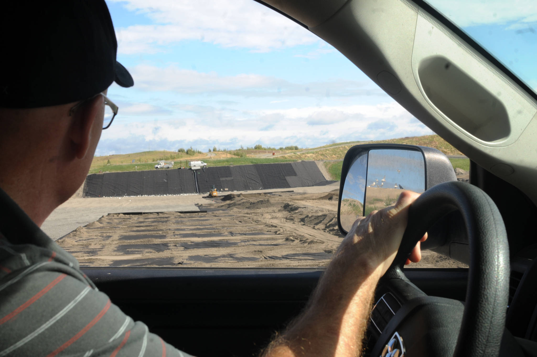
The side mirror housing appears at a camera distance of 1.25 m.
Relative to the camera, pixel column 34, row 73 sits at a depth of 0.91 m.
Pixel column 114, row 281 has a depth from the camera of 1.37 m.
Pixel column 197, row 288 has a depth from the camera of 1.35 m.
In camera coordinates, pixel column 223, row 302 has a depth of 1.35 m.
